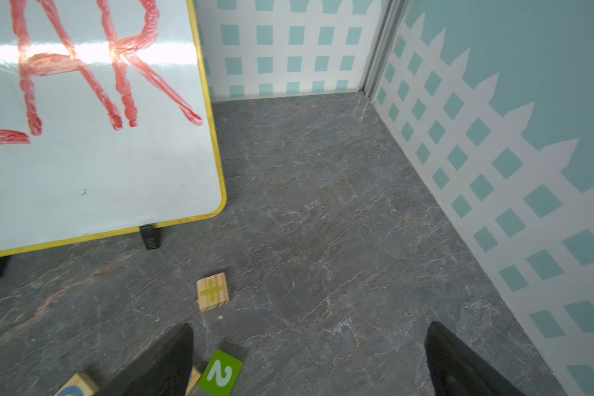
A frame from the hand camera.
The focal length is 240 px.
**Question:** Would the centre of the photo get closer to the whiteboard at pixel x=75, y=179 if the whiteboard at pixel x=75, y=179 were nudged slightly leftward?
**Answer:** No

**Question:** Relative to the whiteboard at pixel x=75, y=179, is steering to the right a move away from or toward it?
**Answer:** Away from

